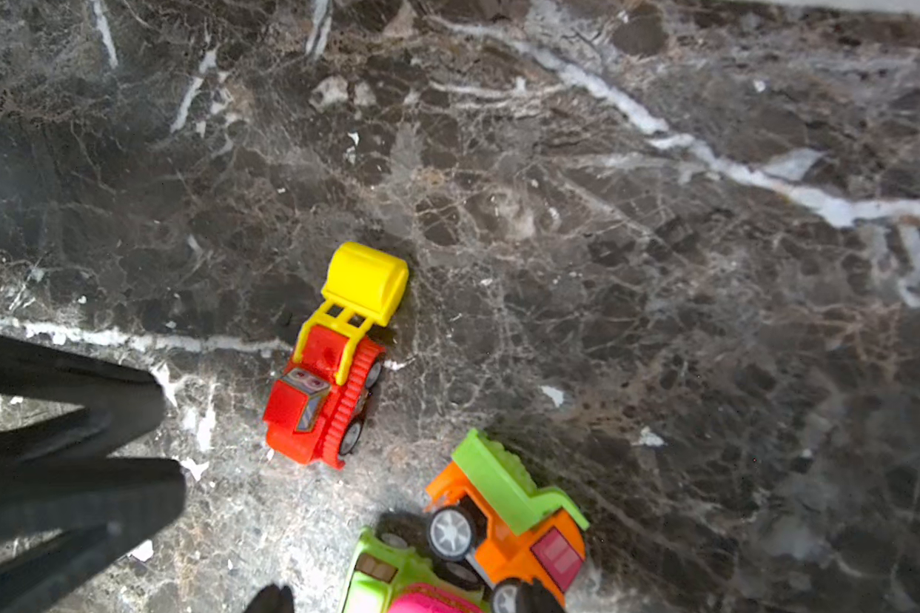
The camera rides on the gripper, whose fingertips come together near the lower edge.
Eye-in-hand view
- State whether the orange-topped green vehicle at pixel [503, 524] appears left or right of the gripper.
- right
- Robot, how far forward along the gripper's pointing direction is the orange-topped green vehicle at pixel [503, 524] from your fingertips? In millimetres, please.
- 35 millimetres
